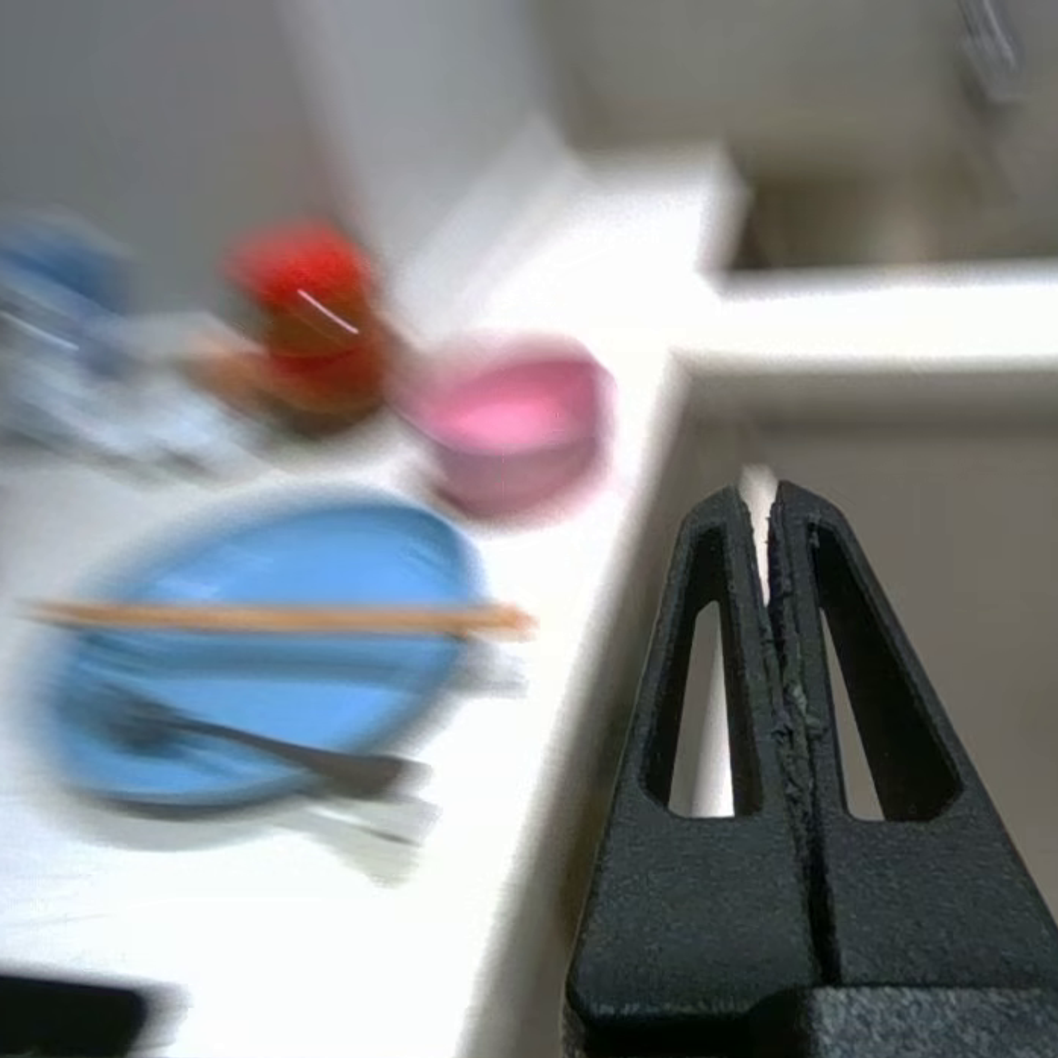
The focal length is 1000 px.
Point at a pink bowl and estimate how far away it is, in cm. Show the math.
Pixel: (497, 389)
Opposite edges: (434, 458), (608, 381)
Apparent size = sqrt((608 - 434)^2 + (458 - 381)^2) = 190 px
True size: about 10.9 cm
Distance from the camera = focal length * true size / apparent size = 1000 * 10.9 / 190 = 57.4 cm
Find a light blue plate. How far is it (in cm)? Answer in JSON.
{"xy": [328, 692], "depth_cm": 45.7}
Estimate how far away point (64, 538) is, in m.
0.608
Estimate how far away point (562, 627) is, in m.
0.483
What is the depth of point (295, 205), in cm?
65.5
